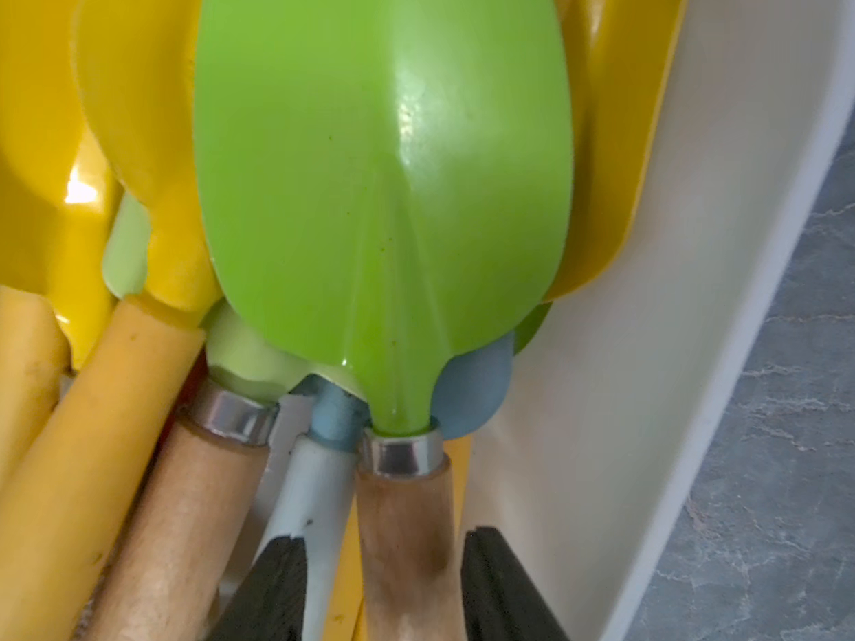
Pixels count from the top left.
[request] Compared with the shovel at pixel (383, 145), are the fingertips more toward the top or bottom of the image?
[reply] bottom
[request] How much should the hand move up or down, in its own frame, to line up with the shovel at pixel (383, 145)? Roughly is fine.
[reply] 8 cm up
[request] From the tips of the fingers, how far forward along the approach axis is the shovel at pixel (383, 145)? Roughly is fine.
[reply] 2 cm
